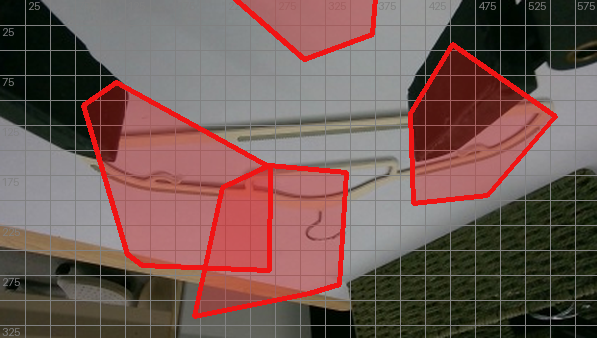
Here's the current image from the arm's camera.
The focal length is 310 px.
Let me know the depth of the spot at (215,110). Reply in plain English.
The spot at (215,110) is at a depth of 9.6 inches.
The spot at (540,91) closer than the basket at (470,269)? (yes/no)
Yes.
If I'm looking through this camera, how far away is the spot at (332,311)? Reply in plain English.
The spot at (332,311) has a depth from the camera of 57.1 inches.
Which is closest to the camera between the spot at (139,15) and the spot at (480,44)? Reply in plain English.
Weighing the spot at (139,15) against the spot at (480,44) for camera distance, the nearer is the spot at (480,44).
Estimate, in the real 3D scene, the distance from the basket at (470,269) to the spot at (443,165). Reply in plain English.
The distance from the basket at (470,269) to the spot at (443,165) is 6.9 inches.
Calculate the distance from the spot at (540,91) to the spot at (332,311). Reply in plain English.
In the real scene, the spot at (540,91) and the spot at (332,311) are separated by 54.9 inches, point to point.
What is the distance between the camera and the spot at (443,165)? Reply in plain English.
The camera depth at the spot at (443,165) is 12.7 inches.
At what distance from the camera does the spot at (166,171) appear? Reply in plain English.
The spot at (166,171) lies at roughly 11.3 inches from the camera.
